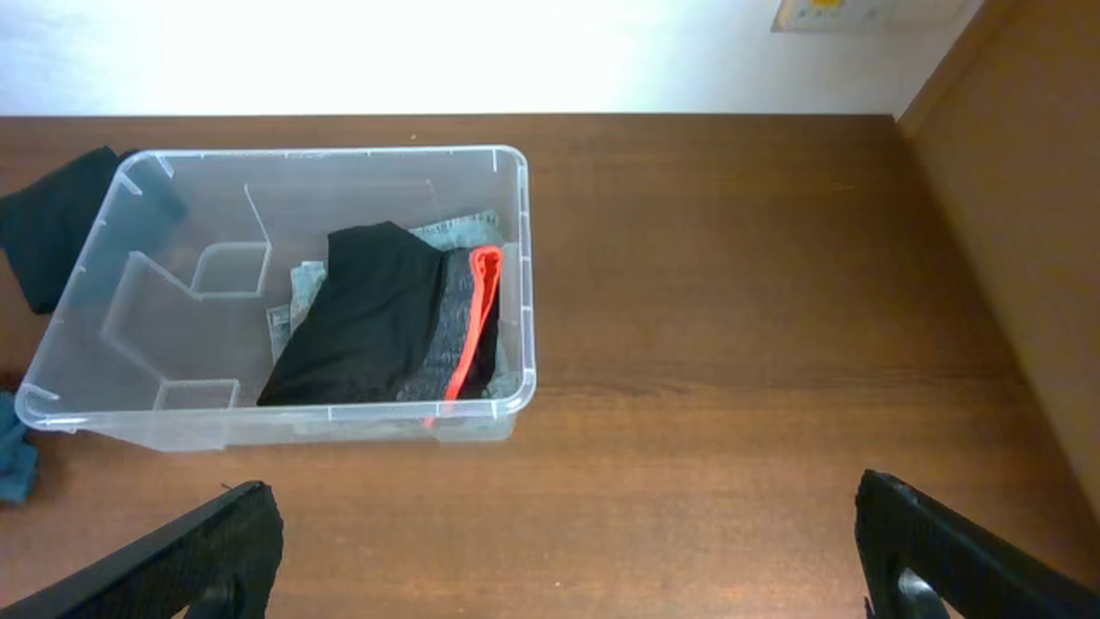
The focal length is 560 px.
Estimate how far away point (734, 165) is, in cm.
74.3
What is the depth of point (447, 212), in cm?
62.0
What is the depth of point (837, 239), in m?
0.685
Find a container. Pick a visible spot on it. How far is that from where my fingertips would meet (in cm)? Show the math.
Where the fingertips would meet: at (543, 512), depth ~ 9.5 cm
Container: at (150, 368), depth ~ 52.6 cm
Forward = object depth - fingertip depth = 52.6 - 9.5 = 43.1 cm
Right of the fingertips ~ -37.5 cm
Down from the fingertips ~ 2.4 cm
Total distance = sqrt(forward**2 + right**2 + down**2) = sqrt(43.1**2 + (-37.5)**2 + 2.4**2) = 57.2 cm
